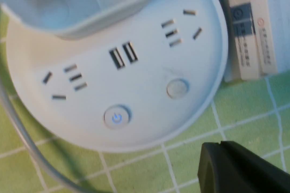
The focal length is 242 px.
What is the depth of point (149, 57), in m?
0.156
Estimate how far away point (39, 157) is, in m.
0.182
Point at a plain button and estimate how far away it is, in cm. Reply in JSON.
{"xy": [177, 88], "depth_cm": 16.3}
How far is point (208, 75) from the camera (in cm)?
16.4
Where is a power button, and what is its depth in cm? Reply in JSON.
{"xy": [116, 117], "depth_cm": 16.3}
